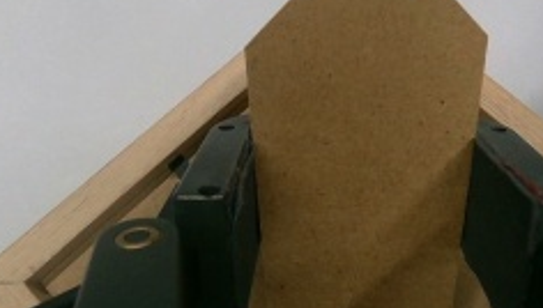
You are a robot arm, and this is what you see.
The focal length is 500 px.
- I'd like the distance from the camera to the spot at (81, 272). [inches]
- Approximately 4.3 in
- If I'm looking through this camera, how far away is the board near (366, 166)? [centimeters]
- Approximately 8.3 cm
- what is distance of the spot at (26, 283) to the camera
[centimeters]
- Approximately 10.4 cm
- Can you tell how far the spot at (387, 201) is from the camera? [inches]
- Approximately 3.3 in
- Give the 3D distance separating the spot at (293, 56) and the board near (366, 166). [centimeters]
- Approximately 2.2 cm
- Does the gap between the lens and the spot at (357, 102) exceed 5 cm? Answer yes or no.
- Yes
